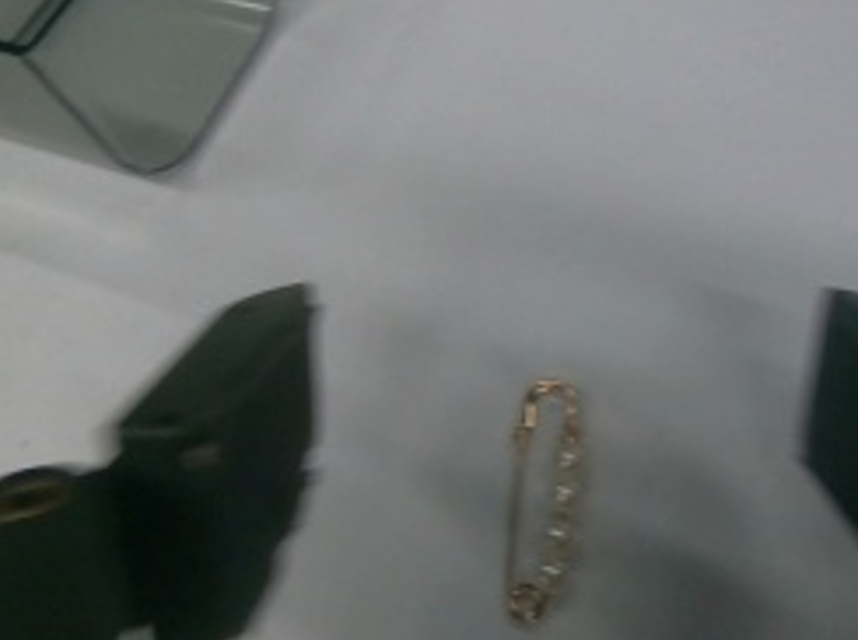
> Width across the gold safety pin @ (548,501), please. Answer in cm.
1.2 centimetres.
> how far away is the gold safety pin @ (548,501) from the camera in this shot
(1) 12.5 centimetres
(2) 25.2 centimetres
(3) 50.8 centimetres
1
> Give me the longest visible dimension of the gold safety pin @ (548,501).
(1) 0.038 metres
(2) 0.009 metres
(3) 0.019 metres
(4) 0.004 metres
1
